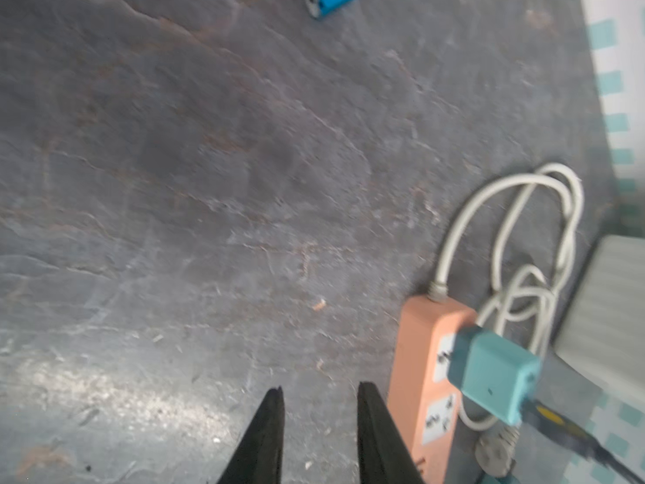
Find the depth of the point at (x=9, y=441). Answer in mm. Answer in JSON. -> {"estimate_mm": 114}
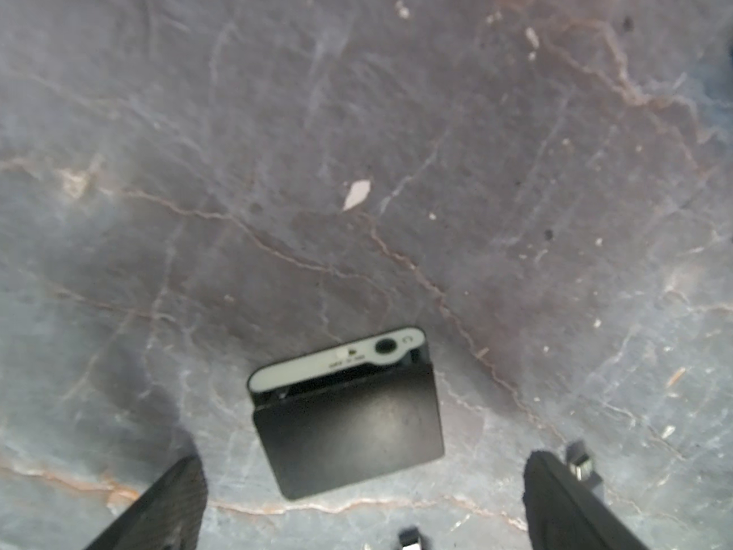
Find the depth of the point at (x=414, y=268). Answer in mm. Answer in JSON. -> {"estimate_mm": 82}
